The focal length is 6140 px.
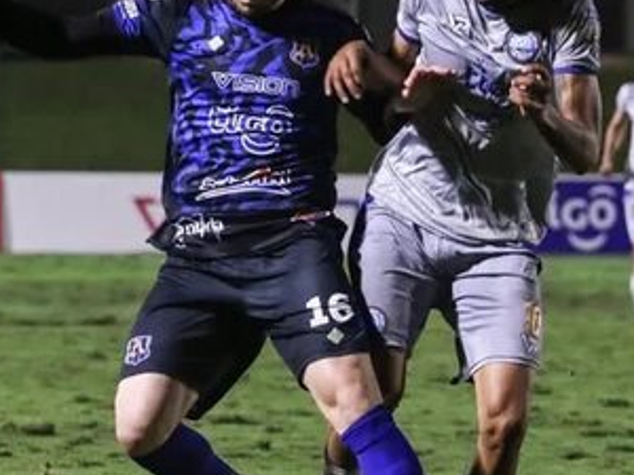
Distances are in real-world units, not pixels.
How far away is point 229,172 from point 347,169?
56207 millimetres

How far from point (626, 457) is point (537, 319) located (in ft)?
33.0

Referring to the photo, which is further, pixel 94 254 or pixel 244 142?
pixel 94 254

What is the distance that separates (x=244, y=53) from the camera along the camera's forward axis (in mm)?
17427

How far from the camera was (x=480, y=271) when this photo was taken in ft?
58.9

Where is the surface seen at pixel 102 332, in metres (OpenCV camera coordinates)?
(-1.48, 0.66, 42.46)

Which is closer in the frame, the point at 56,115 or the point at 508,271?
the point at 508,271

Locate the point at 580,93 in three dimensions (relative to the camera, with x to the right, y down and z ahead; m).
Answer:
(0.75, -0.41, 17.54)

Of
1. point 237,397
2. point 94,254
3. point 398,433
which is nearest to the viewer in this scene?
point 398,433

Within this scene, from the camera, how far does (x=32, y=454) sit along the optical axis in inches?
1077

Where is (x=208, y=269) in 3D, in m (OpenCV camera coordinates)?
(-0.31, 0.09, 17.46)

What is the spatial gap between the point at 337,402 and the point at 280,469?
30.7 ft

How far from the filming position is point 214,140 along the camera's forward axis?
17.4 meters

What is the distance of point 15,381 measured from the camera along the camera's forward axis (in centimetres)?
3519

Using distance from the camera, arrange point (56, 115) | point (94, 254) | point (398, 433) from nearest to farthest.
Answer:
point (398, 433), point (94, 254), point (56, 115)

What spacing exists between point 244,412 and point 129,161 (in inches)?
1758

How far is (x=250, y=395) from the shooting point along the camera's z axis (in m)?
33.7

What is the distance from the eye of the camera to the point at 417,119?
59.3 ft

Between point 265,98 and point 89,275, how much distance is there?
1529 inches

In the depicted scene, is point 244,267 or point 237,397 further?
point 237,397

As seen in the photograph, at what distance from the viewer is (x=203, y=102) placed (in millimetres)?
17476

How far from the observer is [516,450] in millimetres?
17540

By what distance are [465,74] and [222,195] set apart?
2.92ft
